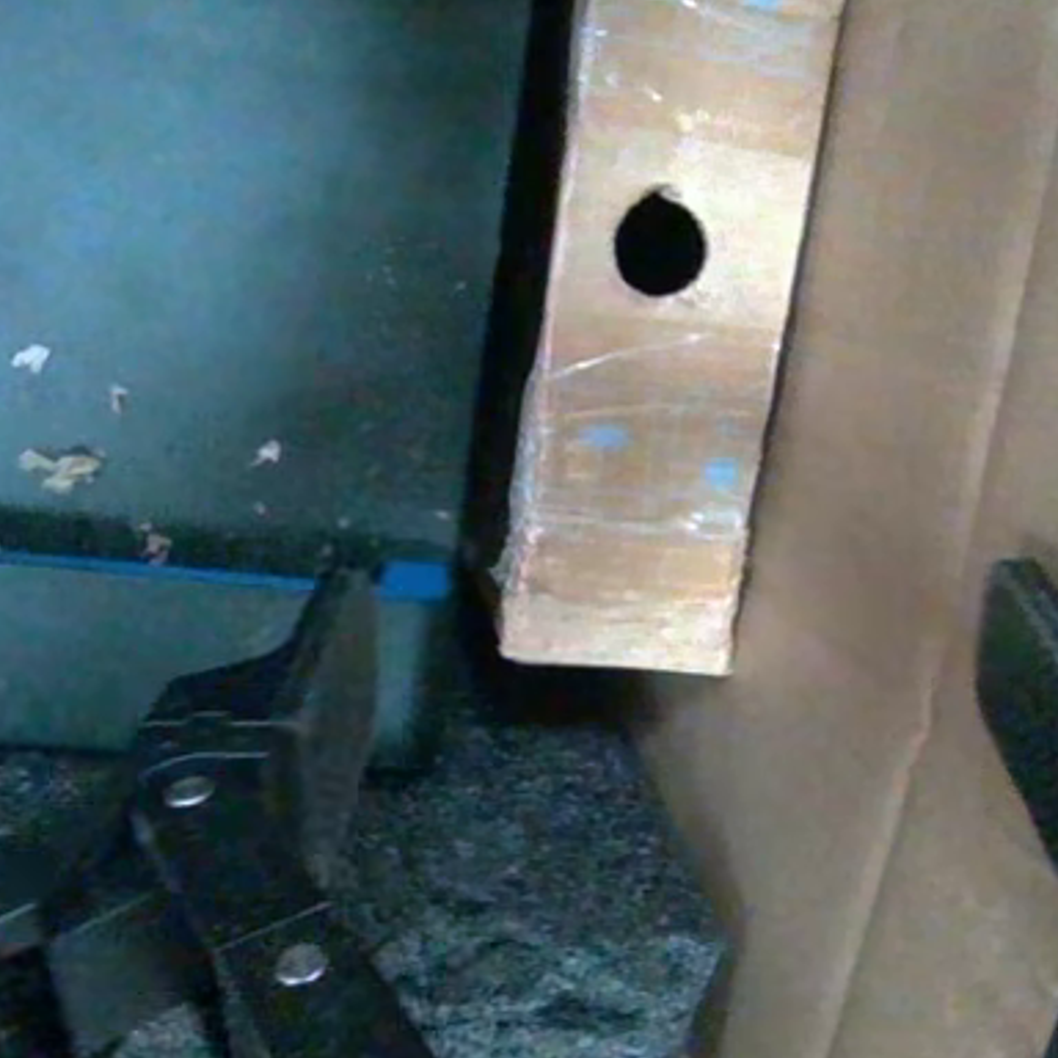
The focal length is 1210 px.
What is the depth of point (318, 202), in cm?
21.9
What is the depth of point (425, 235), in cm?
22.5
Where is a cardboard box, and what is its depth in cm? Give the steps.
Position in the image: (687, 301)
Endpoints: (550, 254), (795, 288)
Apparent size = √((795 - 550)² + (288 - 254)²) = 247 px
True size ≈ 4.2 cm
Depth = focal length · true size / apparent size = 1210 · 4.2 / 247 = 20.6 cm
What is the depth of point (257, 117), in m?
0.212
